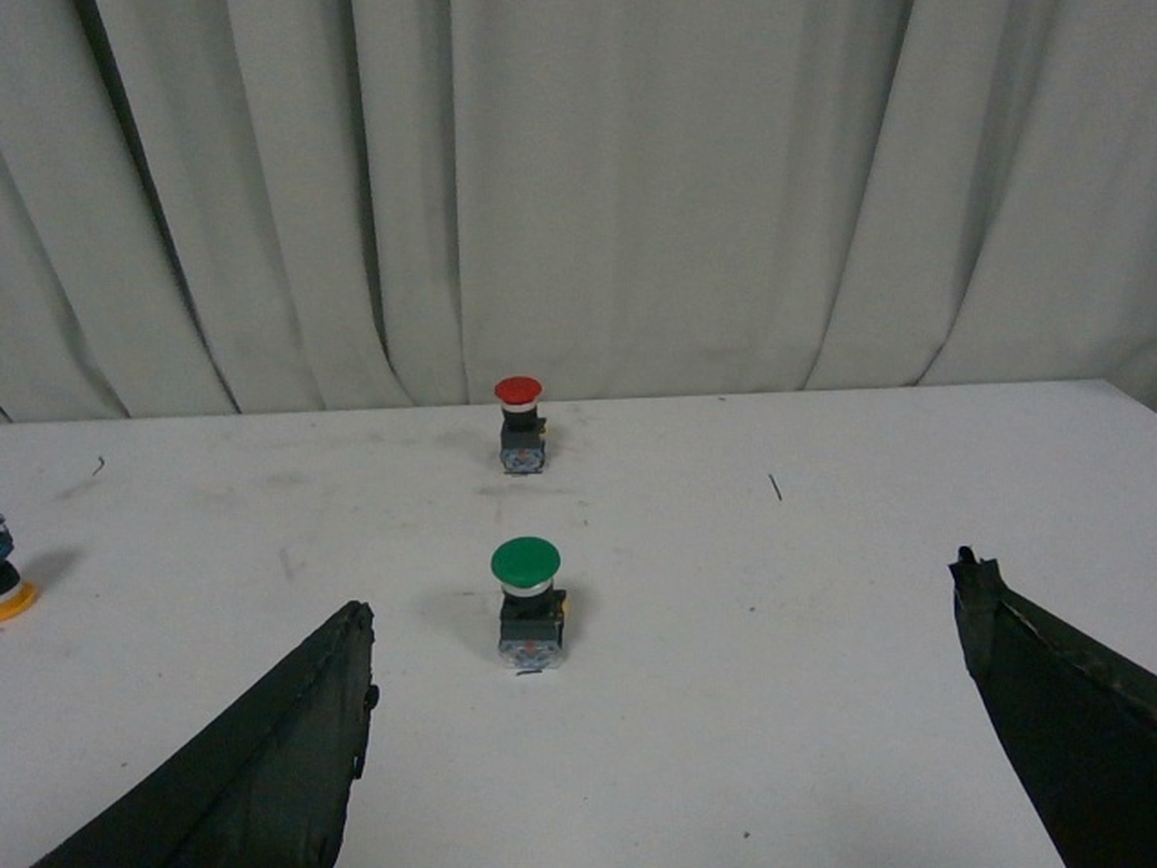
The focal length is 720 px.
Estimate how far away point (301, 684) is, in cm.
8.0
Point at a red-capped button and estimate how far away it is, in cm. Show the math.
Location: (516, 389)
Opposite edges: (494, 391), (541, 391)
Apparent span = 541 - 494 = 47 px
Actual span ≈ 3.8 cm
Depth = focal length · actual span / apparent span = 720 · 3.8 / 47 = 58.2 cm
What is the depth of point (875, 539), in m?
0.524
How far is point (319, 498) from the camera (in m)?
0.588
